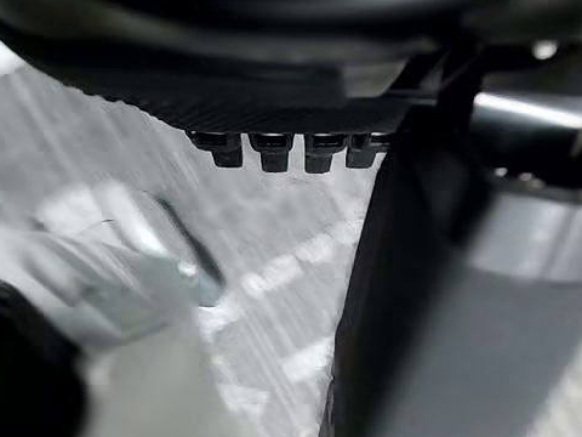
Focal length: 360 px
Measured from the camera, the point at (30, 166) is 55.3 centimeters away.
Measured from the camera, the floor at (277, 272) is 58.6 centimeters away.
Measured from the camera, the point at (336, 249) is 59.6 centimeters away.
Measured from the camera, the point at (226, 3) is 4.5 centimeters away.
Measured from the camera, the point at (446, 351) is 5.2 centimeters away.
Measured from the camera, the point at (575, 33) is 4.5 centimeters away.
